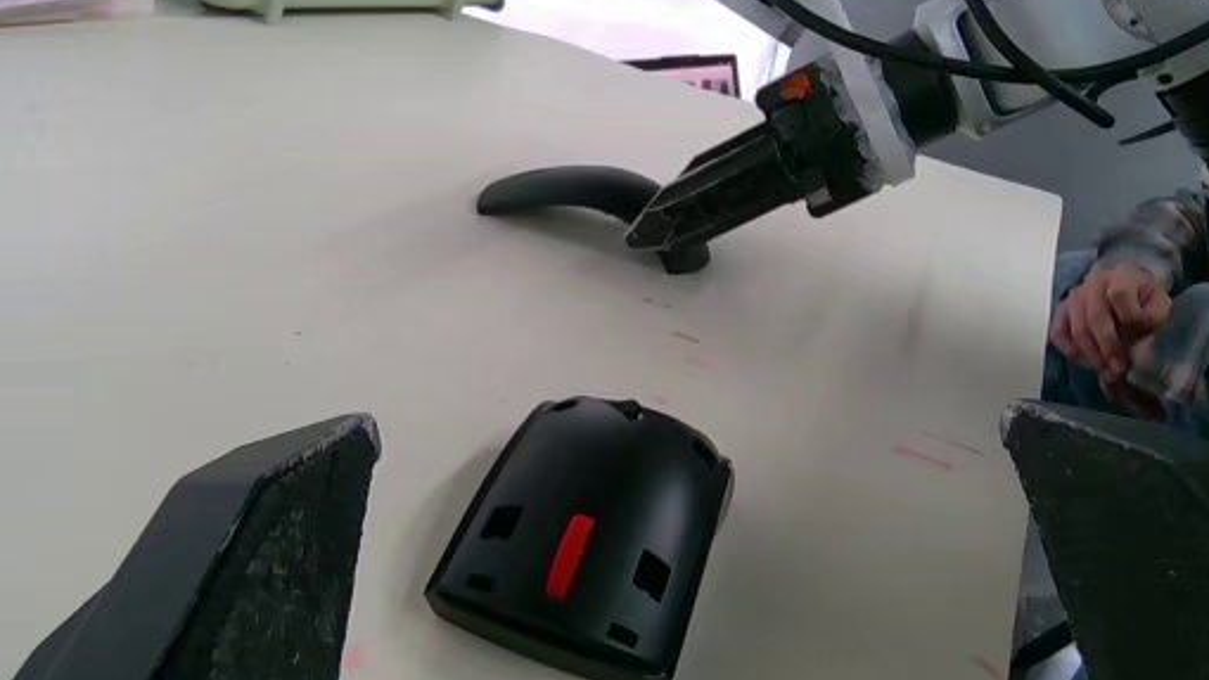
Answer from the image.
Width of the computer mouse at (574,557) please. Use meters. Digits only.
0.058
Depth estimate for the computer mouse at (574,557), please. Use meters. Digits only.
0.206
